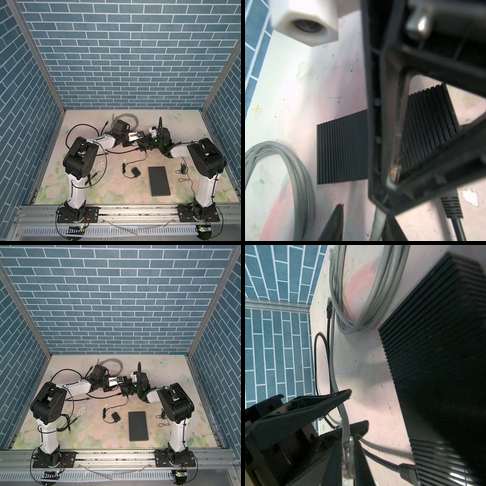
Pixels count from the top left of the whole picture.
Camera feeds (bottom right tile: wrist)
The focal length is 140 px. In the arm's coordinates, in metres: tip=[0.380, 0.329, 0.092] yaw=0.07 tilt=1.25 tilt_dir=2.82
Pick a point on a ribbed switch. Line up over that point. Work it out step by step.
Ribbed switch: pixel (452, 370)
Where the gripper would land: (398, 435)
Error right in the image ~ 0.037 m
Error up in the image ~ 0.054 m
Image right, in the arm's axes = (cos(yaw), sin(yaw)) = (cos(0.07), sin(0.07)) = (0.998, 0.070)
Image up, in the arm's axes = (-sin(yaw), cos(yaw)) = (-0.070, 0.998)
Move = error right * image right + error up * image up = 0.037 * (0.998, 0.070) + 0.054 * (-0.070, 0.998) = (0.033, 0.056) m
Goal = tip + move = (0.380, 0.329) + (0.033, 0.056) = (0.413, 0.385) m
Distance to move = sqrt(0.033**2 + 0.056**2) = 0.065 m
Lined up to begin with (within 0.02 m)? 0.065 >= 0.02, so no
